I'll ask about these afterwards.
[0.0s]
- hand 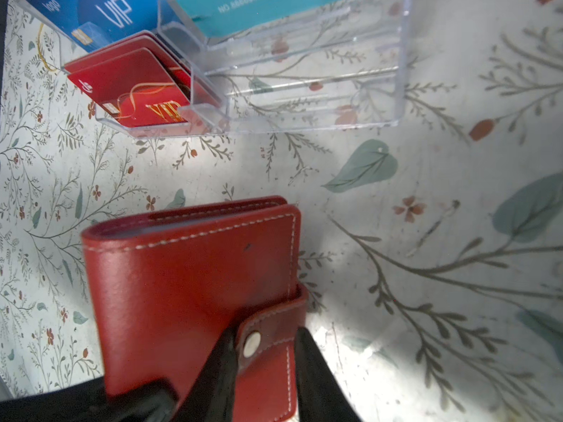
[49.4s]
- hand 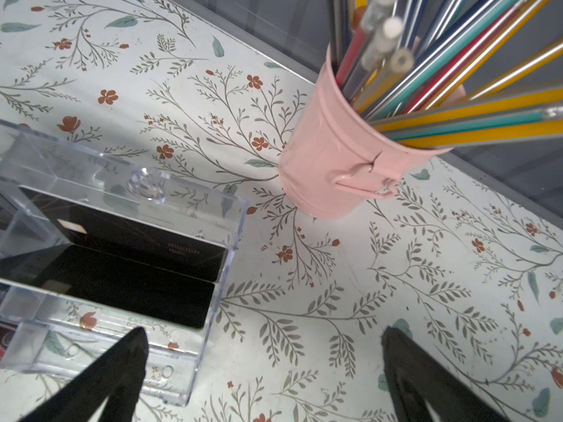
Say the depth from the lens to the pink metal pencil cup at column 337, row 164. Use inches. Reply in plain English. The distance from the camera to the pink metal pencil cup at column 337, row 164 is 6.3 inches.
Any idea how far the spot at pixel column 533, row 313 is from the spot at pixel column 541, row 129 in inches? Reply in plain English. Straight-line distance, the spot at pixel column 533, row 313 to the spot at pixel column 541, row 129: 10.2 inches.
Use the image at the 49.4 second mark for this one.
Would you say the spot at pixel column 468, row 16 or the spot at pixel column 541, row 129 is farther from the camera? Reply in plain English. Of the spot at pixel column 468, row 16 and the spot at pixel column 541, row 129, the more remote from the camera is the spot at pixel column 468, row 16.
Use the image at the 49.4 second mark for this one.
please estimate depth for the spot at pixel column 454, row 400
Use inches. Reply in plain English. The spot at pixel column 454, row 400 has a depth from the camera of 2.7 inches.
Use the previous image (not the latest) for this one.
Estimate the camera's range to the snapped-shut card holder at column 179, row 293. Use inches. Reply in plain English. The estimated depth of the snapped-shut card holder at column 179, row 293 from the camera is 3.1 inches.
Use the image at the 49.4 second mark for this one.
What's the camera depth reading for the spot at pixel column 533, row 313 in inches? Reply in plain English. From where the picture was taken, the spot at pixel column 533, row 313 is about 10.5 inches away.
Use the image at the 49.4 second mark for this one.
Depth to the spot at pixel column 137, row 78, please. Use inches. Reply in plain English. In camera coordinates, the spot at pixel column 137, row 78 has a depth of 8.9 inches.
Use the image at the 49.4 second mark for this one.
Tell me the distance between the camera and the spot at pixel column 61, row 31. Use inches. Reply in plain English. Seen from the camera, the spot at pixel column 61, row 31 lies at a depth of 8.6 inches.
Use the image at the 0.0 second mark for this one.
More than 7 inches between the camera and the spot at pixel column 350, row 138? No.
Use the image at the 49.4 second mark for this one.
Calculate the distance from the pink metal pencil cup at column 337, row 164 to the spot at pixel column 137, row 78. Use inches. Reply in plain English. The pink metal pencil cup at column 337, row 164 and the spot at pixel column 137, row 78 are 8.4 inches apart.
